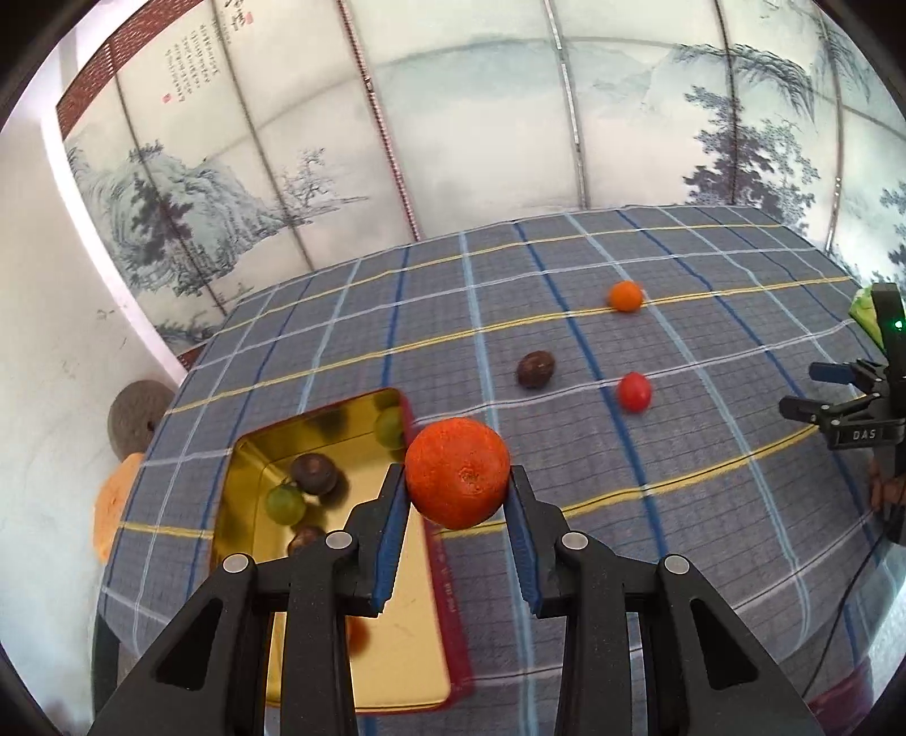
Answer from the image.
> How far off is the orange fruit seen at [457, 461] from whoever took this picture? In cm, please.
I'd say 10.4 cm.
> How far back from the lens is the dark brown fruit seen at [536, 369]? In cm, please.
It's 29.3 cm away.
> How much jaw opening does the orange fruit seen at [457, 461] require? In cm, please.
Something like 3.3 cm.
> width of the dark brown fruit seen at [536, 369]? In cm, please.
Maybe 3.3 cm.
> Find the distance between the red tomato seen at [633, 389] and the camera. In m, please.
Close to 0.249 m.
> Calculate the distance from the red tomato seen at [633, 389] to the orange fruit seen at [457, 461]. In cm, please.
Roughly 20.2 cm.
